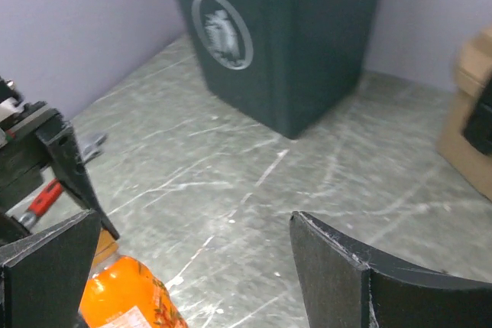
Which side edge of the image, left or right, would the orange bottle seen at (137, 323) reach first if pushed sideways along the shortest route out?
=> left
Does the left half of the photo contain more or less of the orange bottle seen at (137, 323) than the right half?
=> more
